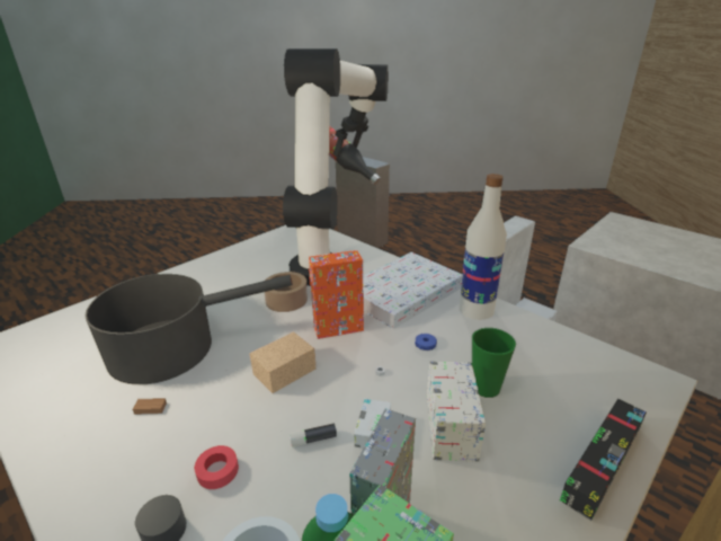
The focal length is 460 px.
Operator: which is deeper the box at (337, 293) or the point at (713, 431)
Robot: the point at (713, 431)
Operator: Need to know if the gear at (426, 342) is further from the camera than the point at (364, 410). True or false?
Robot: true
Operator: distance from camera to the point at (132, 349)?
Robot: 76.6 centimeters
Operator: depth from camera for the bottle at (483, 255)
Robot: 89.3 centimeters
